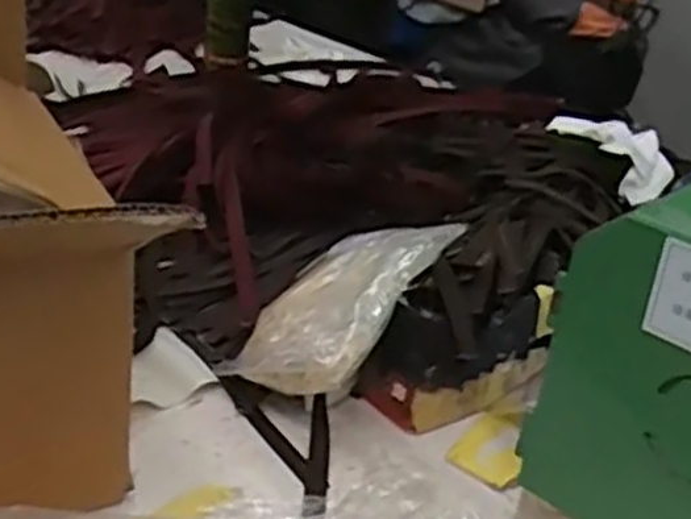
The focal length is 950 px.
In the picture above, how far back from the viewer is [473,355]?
742mm

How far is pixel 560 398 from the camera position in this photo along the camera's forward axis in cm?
41.0

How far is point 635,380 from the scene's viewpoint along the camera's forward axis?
38.1cm

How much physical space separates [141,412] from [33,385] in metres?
0.14

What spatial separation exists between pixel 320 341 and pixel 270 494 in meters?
0.11

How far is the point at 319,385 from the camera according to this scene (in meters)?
0.68

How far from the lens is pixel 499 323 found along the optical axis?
0.75 metres

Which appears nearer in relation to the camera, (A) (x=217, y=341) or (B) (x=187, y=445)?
(B) (x=187, y=445)

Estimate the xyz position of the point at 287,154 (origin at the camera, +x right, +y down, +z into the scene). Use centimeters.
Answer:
(-6.2, -11.2, 102.4)

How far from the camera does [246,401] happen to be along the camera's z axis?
2.410 ft

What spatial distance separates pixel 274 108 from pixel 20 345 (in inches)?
22.98

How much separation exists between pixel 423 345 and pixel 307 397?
95 mm

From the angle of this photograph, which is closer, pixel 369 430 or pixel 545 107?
pixel 369 430

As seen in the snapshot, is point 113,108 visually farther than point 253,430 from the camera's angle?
Yes

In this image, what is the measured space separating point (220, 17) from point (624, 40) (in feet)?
3.06

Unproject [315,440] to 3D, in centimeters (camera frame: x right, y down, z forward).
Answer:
(-2.2, 13.3, 70.6)

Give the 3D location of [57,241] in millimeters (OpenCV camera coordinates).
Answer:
(-149, -9, 501)

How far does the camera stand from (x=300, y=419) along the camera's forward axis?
720 millimetres

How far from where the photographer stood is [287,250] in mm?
882

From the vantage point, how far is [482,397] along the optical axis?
74.9 centimetres

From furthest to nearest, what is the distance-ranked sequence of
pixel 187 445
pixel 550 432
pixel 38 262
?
pixel 187 445, pixel 38 262, pixel 550 432

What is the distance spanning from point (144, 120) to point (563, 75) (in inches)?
40.14

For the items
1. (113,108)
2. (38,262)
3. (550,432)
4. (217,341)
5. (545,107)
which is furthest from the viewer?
(545,107)
